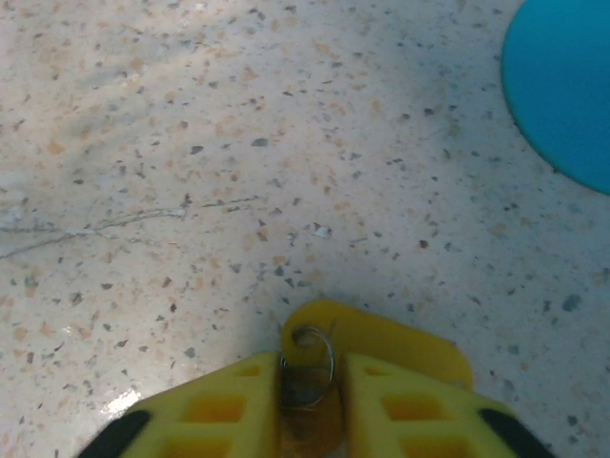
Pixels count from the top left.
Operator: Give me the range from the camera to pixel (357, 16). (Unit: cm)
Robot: 11.3 centimeters.
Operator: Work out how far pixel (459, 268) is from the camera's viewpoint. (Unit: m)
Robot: 0.100 meters.
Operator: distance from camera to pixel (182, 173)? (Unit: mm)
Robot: 108 millimeters.
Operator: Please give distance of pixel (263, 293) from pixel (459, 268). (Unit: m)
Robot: 0.053 meters.
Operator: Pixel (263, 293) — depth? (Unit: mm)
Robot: 102 millimeters.
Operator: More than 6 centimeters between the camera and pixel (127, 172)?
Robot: Yes.
